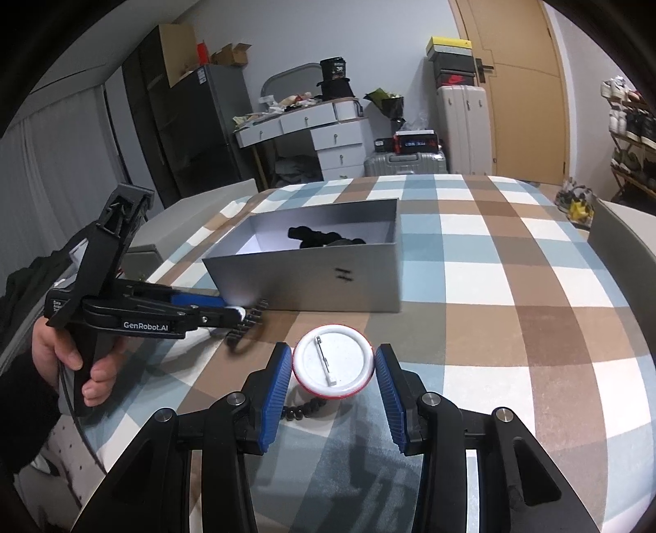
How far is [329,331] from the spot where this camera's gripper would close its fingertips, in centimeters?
1.3

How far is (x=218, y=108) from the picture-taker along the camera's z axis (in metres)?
1.454

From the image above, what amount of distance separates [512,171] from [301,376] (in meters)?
2.288

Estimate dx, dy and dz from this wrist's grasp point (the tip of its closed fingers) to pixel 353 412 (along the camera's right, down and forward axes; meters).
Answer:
(0.010, 0.043, 0.014)

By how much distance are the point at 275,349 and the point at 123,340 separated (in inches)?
6.01

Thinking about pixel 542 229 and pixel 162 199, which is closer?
pixel 542 229

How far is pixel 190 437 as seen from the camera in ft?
0.197

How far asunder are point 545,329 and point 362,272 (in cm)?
15.8

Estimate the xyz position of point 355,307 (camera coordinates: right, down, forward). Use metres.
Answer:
(0.018, 0.019, 0.211)

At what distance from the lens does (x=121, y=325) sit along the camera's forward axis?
0.392ft

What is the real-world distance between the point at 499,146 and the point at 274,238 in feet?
6.864

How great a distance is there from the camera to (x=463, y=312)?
0.186 metres

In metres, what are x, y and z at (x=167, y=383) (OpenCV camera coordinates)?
(-0.155, 0.091, 0.184)

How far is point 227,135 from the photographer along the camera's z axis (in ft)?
5.258

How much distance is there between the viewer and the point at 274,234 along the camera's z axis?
0.976ft

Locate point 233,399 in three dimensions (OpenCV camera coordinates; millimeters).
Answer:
(-34, 39, 75)

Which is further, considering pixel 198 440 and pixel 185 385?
pixel 185 385

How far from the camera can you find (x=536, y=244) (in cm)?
23.1

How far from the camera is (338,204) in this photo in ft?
0.840

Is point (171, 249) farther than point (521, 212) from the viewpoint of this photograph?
Yes

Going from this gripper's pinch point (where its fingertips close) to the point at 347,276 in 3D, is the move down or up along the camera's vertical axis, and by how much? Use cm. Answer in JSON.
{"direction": "up", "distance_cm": 4.3}

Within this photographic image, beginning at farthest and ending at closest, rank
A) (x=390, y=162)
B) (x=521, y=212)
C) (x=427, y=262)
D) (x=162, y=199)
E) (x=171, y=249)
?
(x=162, y=199) → (x=390, y=162) → (x=171, y=249) → (x=521, y=212) → (x=427, y=262)

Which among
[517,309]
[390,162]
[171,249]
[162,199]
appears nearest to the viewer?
[517,309]

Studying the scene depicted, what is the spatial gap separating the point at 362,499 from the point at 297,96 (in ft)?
6.563

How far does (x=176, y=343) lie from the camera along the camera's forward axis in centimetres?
22.6

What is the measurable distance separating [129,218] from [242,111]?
88.66 inches

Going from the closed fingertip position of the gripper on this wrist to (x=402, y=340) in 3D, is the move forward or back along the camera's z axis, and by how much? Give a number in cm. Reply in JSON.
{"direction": "forward", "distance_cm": 5.0}
